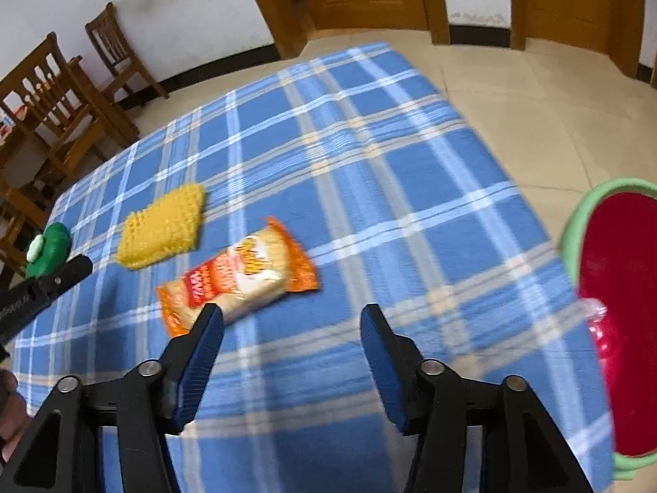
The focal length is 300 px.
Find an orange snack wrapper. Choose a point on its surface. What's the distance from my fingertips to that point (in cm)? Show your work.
Where the fingertips would meet: pixel (296, 315), depth ≈ 12.9 cm
Orange snack wrapper: pixel (238, 283), depth ≈ 15.4 cm
Ahead = object depth − fingertip depth = 15.4 − 12.9 = 2.5 cm
Right of the fingertips ≈ -3.0 cm
Down from the fingertips ≈ -1.0 cm
Distance = √(ahead² + right² + down²) = √(2.5² + (-3.0)² + (-1.0)²) = 4.0 cm
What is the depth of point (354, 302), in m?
0.147
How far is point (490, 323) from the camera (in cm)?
11.5
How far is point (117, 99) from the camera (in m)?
2.051
